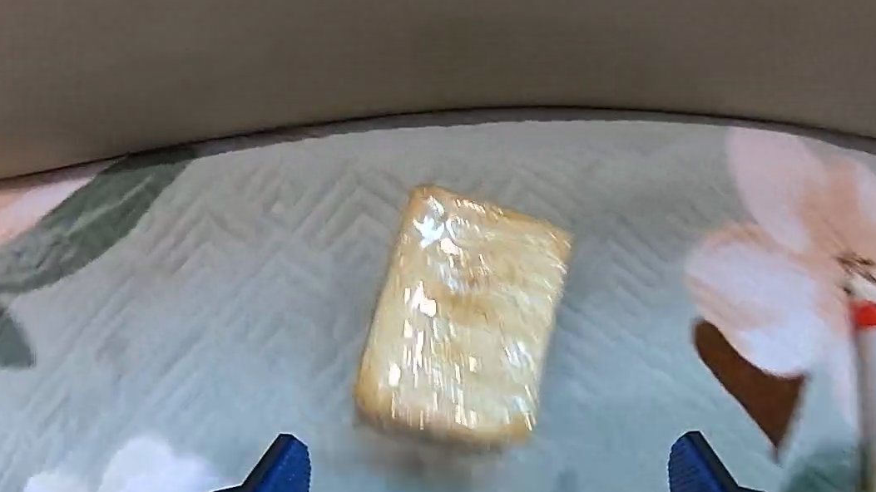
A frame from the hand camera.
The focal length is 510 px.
<question>Want the floral sofa cover @ [218, 287] farther from the image centre? Push it from which side, right or left?
Options: right | left</question>
<answer>right</answer>
<question>To push the floral sofa cover @ [218, 287] off the nearer of the photo's left and right edges, which side of it do I poke, left or right?
Options: left | right</question>
<answer>right</answer>
